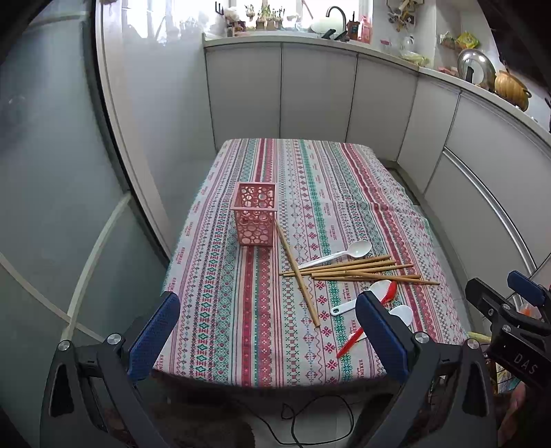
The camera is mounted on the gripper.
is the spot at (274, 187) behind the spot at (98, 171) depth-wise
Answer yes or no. yes
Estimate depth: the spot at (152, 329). 3.0 inches
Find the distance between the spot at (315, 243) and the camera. 16.7 inches
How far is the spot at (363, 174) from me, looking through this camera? 24.3 inches
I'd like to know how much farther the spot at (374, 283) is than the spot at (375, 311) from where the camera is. 10.6 inches
